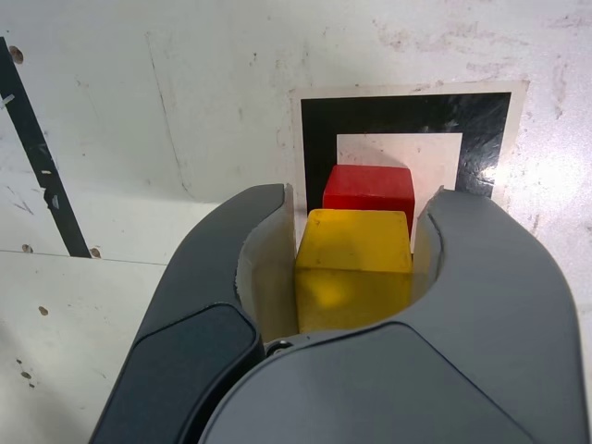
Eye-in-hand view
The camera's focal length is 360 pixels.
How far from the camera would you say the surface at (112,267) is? roughly 27.3 centimetres
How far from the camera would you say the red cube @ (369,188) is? roughly 16.6 centimetres
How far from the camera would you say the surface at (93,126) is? roughly 21.9 centimetres
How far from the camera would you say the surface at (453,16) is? roughly 15.4 centimetres
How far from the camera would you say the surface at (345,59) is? roughly 17.2 centimetres
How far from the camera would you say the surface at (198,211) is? roughly 23.1 centimetres
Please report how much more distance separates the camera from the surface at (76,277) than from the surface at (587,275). roughly 9.4 centimetres
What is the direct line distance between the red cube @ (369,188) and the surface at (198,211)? roughly 11.6 centimetres
